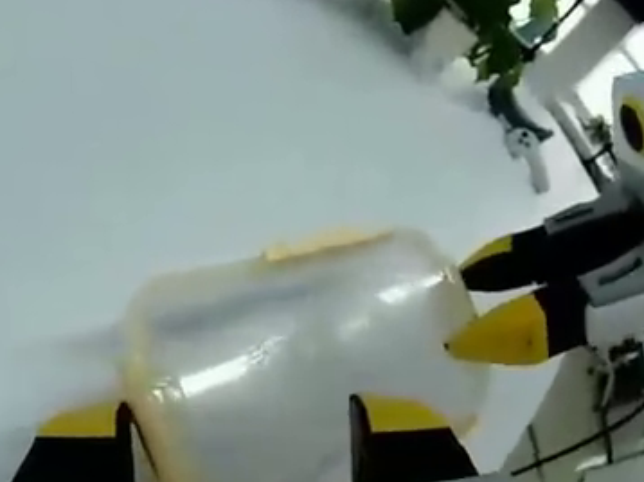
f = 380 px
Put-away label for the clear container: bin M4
Q1. Need depth of the white table seen at (18, 98) from the camera. In centimetres, please. Reply in plain English.
A1. The estimated depth of the white table seen at (18, 98) from the camera is 17.5cm.

Q2. From the camera's point of view, is the spot at (187, 6) or the spot at (105, 348) farther away? Reply in plain English.
A2. Between the spot at (105, 348) and the spot at (187, 6), the one lying at greater depth is the spot at (187, 6).

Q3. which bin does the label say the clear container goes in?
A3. Bin M4

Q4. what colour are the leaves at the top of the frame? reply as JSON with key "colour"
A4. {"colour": "green"}

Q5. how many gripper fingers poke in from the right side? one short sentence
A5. Two gripper fingers come in from the right.

Q6. Where along the depth axis is the spot at (193, 6), counting from the camera in centimetres? Reply in plain English.
A6. In camera coordinates, the spot at (193, 6) has a depth of 32.5cm.

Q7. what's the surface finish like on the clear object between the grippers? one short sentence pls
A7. It's shiny and see-through, with bright streaks of reflected light.

